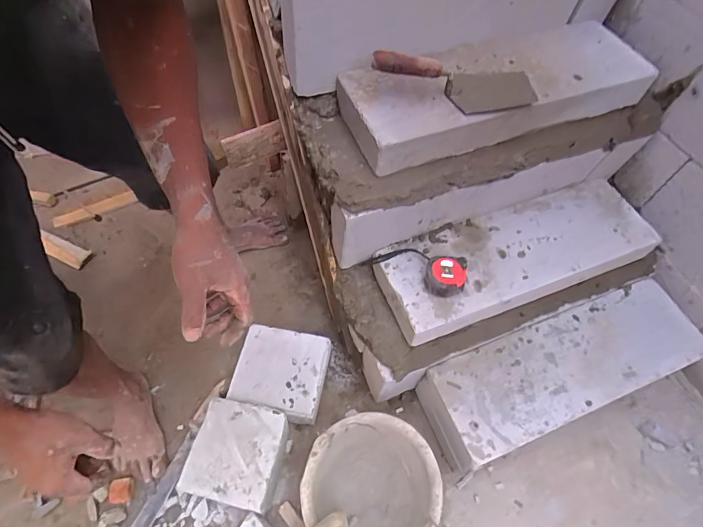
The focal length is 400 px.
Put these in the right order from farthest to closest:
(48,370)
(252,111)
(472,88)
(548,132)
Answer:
(252,111) → (548,132) → (472,88) → (48,370)

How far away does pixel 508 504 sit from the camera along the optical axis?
0.89 meters

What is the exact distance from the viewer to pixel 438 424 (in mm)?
923

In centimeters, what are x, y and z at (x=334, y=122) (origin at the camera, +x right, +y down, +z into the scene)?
(-3.3, -28.3, 81.1)

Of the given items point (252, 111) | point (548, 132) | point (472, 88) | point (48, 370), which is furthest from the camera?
point (252, 111)

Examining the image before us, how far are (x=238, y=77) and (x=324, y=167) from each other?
65.8 cm

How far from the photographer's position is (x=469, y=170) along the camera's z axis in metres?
0.77

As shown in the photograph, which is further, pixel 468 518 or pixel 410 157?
pixel 468 518

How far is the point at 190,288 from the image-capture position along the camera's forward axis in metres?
0.44

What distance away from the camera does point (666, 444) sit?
965 millimetres

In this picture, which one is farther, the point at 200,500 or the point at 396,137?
the point at 200,500

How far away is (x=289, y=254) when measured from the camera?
123.5cm

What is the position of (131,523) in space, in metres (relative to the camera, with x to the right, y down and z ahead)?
(-0.456, 0.539, 0.840)

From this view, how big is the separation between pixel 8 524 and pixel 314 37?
1.13 meters

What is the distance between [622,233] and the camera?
94.6cm

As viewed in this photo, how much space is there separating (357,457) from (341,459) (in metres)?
0.03

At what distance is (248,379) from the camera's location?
933 mm

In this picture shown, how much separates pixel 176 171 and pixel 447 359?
67.3cm

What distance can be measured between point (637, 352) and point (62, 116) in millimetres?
1167

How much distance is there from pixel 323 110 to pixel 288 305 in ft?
1.81

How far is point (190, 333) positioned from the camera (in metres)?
0.45

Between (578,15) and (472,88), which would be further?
(578,15)

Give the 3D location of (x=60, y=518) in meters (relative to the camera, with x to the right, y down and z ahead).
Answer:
(-0.603, 0.529, 0.838)
